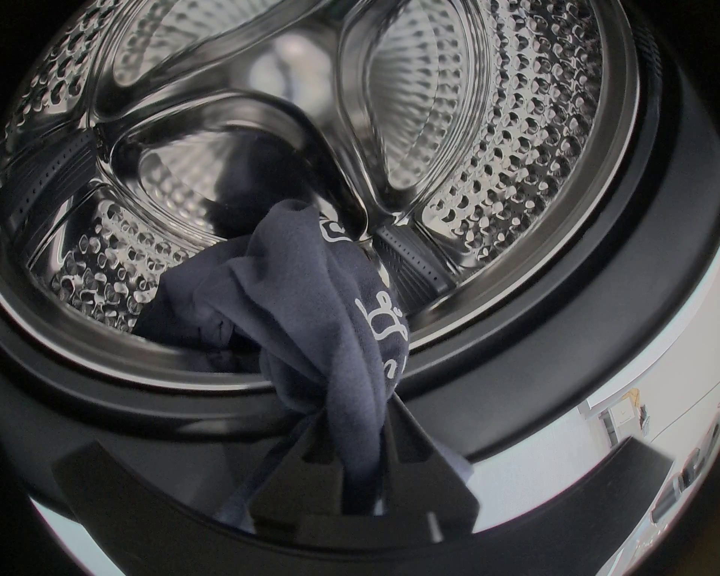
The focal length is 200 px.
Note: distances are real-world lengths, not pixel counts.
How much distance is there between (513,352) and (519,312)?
0.023 m

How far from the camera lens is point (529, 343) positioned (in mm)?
84

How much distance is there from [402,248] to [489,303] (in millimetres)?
154

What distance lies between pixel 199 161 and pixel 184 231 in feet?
0.349

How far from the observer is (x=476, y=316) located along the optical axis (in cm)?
10.7

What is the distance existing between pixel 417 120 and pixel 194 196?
0.317 meters

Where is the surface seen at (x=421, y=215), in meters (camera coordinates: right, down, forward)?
(0.101, -0.118, 0.299)

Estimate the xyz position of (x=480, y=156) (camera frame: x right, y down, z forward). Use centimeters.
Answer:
(16.7, -18.1, 21.1)

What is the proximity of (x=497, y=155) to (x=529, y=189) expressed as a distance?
2.54 inches

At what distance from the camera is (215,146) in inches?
6.19

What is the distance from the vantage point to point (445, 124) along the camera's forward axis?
213 millimetres

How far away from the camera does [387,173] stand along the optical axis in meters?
0.257

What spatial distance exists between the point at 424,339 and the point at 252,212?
276mm

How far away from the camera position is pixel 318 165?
21.9 cm

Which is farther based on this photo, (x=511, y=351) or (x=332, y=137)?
(x=332, y=137)

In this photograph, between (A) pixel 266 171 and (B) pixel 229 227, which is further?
(B) pixel 229 227

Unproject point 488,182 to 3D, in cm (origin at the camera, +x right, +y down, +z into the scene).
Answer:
(17.2, -14.0, 21.2)

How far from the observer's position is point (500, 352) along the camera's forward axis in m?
0.092

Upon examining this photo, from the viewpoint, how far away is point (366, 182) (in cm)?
25.4

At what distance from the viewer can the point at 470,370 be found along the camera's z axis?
0.311 feet

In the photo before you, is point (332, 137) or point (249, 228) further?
point (249, 228)

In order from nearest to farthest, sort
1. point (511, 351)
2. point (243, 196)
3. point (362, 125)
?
point (511, 351) < point (362, 125) < point (243, 196)

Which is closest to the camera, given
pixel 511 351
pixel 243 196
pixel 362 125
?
pixel 511 351
